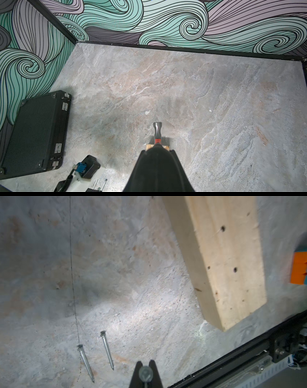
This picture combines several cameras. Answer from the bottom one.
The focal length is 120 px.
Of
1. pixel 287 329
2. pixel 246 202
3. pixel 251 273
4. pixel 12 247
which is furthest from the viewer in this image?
pixel 287 329

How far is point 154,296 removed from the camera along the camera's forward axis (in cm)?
17.1

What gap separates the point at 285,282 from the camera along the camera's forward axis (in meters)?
0.252

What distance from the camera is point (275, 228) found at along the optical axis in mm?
213

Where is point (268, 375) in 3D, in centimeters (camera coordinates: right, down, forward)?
(27.4, 18.6, 30.2)

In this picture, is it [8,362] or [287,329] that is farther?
[287,329]

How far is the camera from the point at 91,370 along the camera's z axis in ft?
0.542

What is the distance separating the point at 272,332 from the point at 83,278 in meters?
0.378

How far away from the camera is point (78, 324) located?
0.147 metres

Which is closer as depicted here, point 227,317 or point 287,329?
point 227,317

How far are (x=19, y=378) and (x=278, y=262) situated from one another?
0.430 meters

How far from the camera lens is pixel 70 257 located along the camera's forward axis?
0.427 feet

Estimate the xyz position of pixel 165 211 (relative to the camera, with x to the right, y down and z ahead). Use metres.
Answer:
(0.014, -0.091, 0.152)

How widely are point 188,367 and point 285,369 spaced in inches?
11.30

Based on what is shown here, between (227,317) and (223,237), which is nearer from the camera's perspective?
(223,237)

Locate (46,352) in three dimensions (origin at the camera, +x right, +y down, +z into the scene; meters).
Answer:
(-0.135, 0.072, 0.142)

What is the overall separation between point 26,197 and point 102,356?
18.5cm

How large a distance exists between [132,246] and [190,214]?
69 mm

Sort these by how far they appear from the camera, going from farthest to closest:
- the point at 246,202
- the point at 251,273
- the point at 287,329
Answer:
the point at 287,329 > the point at 251,273 > the point at 246,202

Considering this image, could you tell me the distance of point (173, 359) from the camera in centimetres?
20.7

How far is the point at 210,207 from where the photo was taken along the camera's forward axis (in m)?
0.127

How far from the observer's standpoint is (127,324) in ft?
0.550

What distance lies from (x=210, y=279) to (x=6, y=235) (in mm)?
214
